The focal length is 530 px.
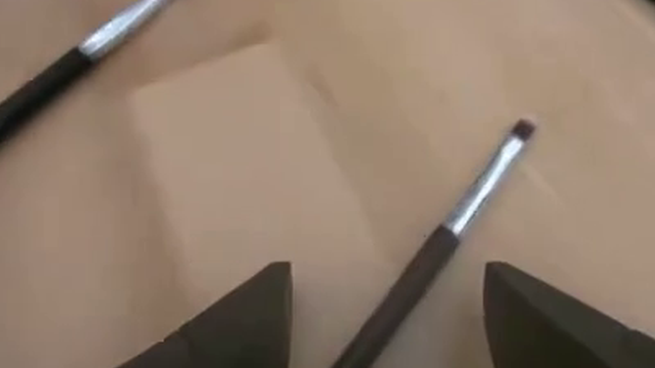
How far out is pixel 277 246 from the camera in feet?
0.397

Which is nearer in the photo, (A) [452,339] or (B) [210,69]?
(A) [452,339]

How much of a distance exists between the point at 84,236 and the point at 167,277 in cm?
2.3

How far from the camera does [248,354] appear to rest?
7.0 centimetres

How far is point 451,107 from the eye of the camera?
136mm

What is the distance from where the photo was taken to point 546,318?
3.13 inches

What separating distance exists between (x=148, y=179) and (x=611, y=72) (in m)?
0.123

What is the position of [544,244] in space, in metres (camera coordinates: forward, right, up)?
(0.120, 0.050, -0.014)

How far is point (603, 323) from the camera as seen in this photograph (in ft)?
0.250

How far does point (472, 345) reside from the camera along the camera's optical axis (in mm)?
111

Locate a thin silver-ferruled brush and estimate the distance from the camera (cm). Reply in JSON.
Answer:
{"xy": [438, 247], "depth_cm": 11.9}

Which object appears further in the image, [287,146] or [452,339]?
[287,146]

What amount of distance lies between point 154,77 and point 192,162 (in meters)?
0.028

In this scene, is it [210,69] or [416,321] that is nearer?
[416,321]

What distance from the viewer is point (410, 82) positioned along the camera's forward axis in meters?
0.139

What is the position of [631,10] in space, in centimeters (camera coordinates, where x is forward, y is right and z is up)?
(14.9, 8.6, 4.9)

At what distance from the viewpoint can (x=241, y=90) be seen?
13.9cm

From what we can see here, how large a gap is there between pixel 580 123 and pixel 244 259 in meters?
0.090
